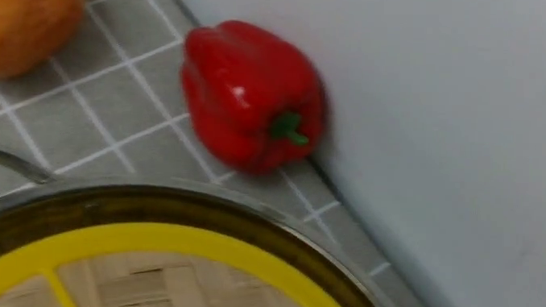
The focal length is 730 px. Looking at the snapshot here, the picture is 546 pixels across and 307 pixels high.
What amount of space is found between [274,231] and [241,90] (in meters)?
0.078

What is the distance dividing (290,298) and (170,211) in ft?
0.206

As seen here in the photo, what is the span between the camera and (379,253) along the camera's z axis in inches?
16.17

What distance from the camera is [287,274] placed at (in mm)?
310

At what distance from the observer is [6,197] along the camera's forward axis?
11.31 inches

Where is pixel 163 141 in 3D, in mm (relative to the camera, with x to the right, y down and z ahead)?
(-61, -7, 405)

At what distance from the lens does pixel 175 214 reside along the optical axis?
1.022 ft

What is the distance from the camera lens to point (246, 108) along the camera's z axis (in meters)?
0.364

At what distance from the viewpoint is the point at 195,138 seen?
411 millimetres

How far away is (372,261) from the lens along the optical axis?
40.6cm

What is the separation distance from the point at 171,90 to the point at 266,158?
3.06 inches

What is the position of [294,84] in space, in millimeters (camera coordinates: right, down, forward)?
(11, -36, 376)

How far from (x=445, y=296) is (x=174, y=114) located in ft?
0.596

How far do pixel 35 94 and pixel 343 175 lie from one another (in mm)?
176

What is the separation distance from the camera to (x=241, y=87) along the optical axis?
14.34 inches

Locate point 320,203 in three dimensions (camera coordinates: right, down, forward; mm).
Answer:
(28, 29, 418)

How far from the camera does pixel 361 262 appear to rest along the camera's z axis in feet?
1.323

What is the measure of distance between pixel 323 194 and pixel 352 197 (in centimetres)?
1.7
